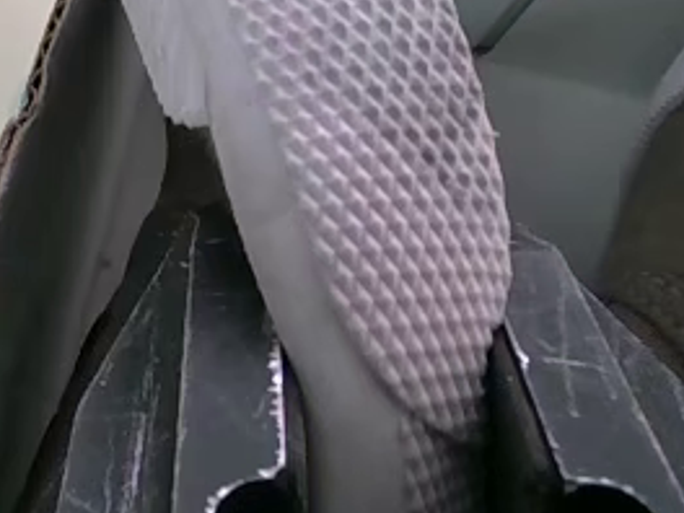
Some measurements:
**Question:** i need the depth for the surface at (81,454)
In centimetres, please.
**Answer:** about 6.0 cm

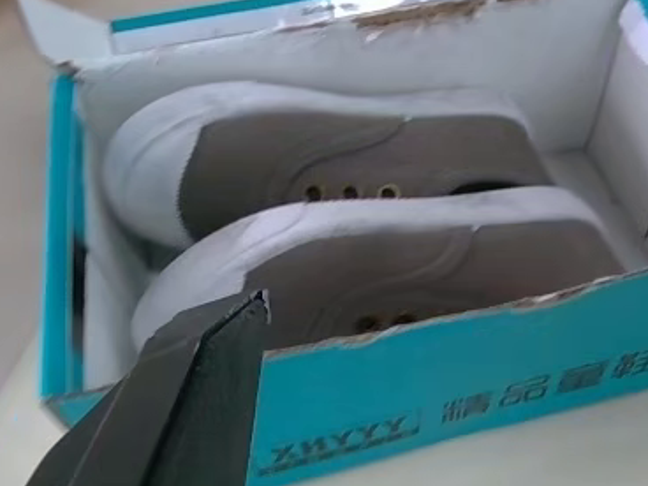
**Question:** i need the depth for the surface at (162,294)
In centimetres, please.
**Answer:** about 20.1 cm

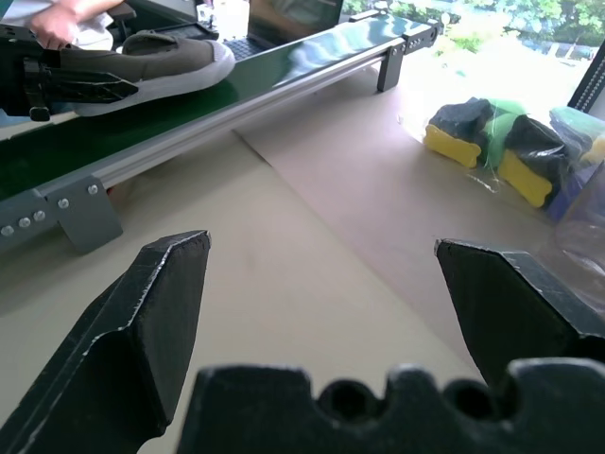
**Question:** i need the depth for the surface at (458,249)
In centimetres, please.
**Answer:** about 9.1 cm

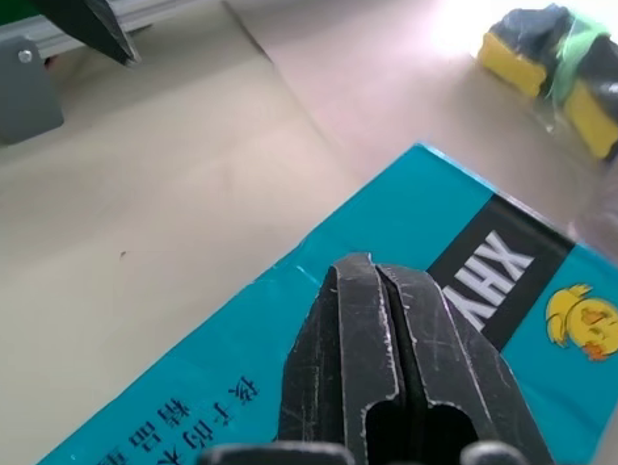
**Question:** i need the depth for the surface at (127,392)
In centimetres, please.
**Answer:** about 15.9 cm

